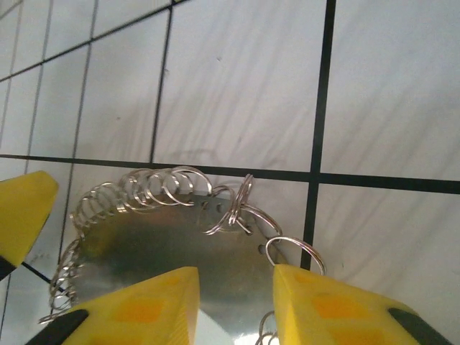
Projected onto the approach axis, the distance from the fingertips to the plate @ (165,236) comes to 5.2 cm.
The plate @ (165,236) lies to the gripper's left.
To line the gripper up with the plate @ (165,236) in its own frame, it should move 3.6 cm left and 2.4 cm down.
